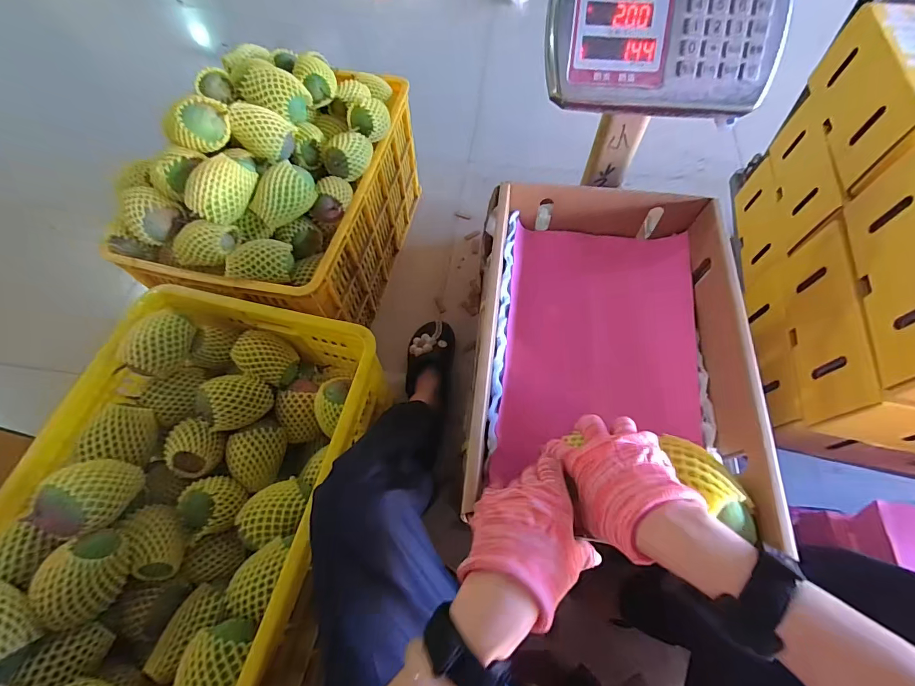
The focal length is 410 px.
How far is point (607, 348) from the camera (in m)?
0.43
